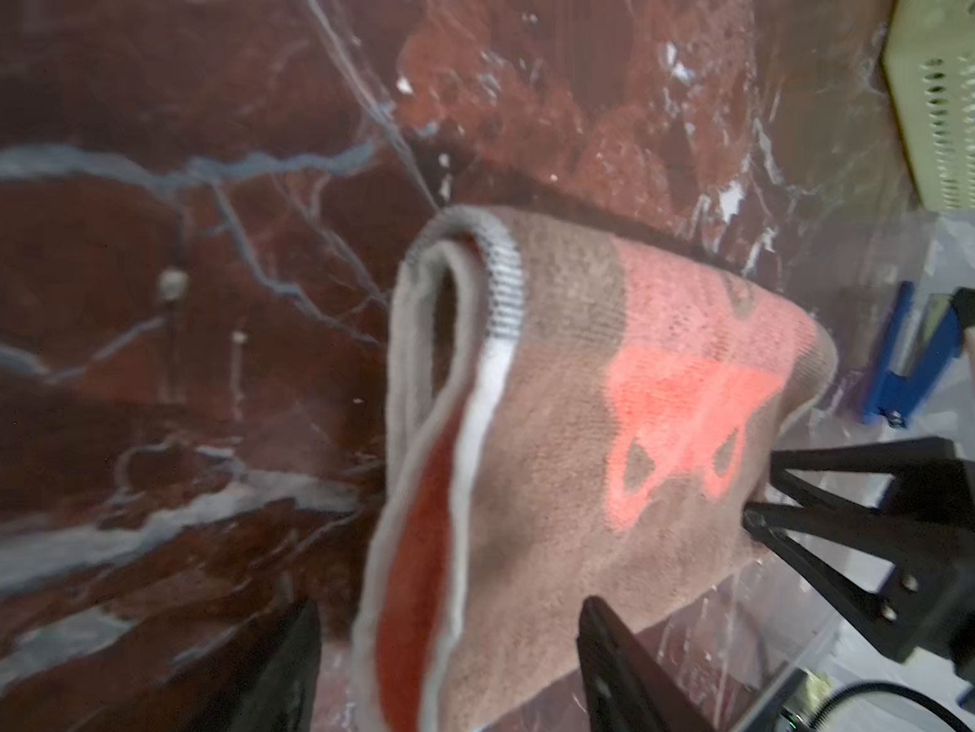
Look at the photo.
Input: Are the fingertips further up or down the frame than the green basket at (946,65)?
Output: down
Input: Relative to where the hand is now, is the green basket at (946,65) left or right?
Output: right
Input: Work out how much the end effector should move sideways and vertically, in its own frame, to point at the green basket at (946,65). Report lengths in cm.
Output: 30.7 centimetres to the right, 13.1 centimetres up
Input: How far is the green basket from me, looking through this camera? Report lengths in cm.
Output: 25.9 centimetres
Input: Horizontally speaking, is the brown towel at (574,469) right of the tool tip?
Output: yes
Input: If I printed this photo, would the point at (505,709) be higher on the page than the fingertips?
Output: no
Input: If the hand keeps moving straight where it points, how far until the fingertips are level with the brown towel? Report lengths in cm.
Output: 3.5 centimetres
